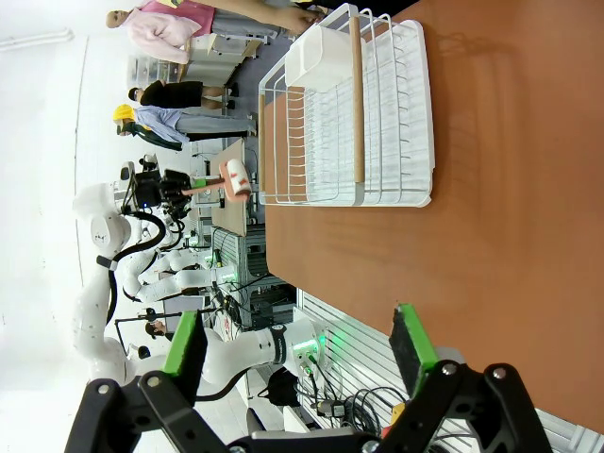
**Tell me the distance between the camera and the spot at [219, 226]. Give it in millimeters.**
It's about 2502 mm away.

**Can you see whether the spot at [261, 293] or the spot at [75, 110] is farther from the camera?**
That's the spot at [75, 110].

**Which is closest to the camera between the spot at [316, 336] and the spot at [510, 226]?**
The spot at [510, 226] is in front.

